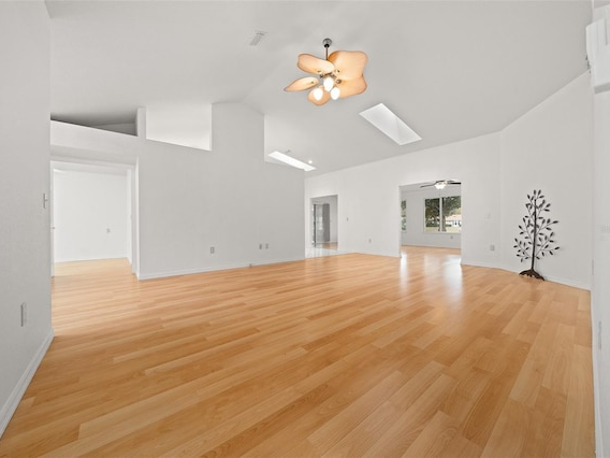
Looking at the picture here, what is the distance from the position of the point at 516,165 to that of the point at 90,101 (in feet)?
25.0

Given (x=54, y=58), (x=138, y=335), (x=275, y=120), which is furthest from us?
(x=275, y=120)

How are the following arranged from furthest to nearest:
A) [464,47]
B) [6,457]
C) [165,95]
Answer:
[165,95]
[464,47]
[6,457]

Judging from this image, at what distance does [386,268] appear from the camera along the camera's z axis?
5.51 metres

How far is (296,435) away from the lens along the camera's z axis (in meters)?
1.14

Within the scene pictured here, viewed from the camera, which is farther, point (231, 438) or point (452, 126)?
point (452, 126)

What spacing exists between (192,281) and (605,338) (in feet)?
14.6

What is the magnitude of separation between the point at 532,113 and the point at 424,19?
2.98 meters

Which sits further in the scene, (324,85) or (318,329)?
(324,85)

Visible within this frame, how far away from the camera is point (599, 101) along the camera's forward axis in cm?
117

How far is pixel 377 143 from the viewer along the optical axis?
22.7 ft

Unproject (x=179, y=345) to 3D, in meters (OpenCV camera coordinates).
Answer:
(-0.99, 0.92, 1.95)

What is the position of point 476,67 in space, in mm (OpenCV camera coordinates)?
(2598, -2465, 3951)

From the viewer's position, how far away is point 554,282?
167 inches

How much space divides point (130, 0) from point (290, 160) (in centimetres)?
698

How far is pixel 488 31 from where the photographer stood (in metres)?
3.31

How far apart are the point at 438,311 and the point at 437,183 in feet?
19.3

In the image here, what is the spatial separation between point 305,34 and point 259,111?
2.55 metres

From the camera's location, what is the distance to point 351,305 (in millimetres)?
2925

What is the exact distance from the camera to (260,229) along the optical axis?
5972 millimetres

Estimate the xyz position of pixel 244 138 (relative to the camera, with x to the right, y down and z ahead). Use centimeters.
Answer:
(-140, -207, 568)

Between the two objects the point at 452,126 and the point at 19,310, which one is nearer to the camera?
the point at 19,310

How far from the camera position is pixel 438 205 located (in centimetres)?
1075
